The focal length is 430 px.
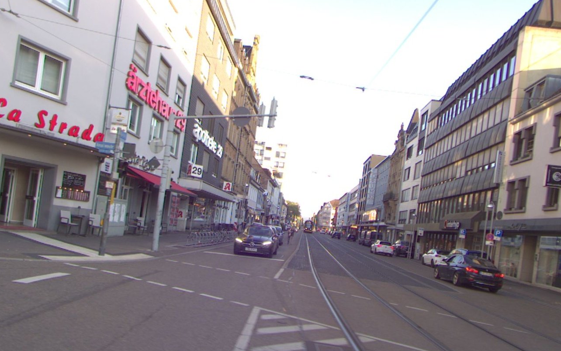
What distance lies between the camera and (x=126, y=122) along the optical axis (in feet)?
60.3

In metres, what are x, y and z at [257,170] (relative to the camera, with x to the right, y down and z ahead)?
(-4.20, -0.75, 77.56)

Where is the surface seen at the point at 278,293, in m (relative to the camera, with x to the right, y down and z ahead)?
(-0.06, 2.43, 9.06)

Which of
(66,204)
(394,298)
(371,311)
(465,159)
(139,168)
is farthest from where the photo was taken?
(465,159)

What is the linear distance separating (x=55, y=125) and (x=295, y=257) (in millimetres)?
11102

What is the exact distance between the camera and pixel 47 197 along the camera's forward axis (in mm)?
16085

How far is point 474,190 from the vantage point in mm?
38042

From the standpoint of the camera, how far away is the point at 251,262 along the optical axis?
15608 mm

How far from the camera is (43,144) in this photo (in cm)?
1565

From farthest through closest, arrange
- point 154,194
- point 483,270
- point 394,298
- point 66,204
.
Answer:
1. point 154,194
2. point 483,270
3. point 66,204
4. point 394,298

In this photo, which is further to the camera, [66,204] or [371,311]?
[66,204]

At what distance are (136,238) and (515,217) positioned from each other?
2518 cm

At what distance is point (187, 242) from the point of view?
2184 centimetres

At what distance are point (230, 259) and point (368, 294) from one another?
6385 mm

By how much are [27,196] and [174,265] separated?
29.6 feet

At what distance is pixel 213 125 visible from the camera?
123 ft

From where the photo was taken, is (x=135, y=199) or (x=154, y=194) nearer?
(x=135, y=199)

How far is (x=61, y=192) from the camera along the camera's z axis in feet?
53.5

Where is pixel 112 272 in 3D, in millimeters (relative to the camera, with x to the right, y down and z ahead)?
(-3598, 1983, 8980)

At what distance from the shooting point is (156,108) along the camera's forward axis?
23794mm

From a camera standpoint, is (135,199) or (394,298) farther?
(135,199)

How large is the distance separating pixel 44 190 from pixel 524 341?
16.0 m

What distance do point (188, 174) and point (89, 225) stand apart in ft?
44.4
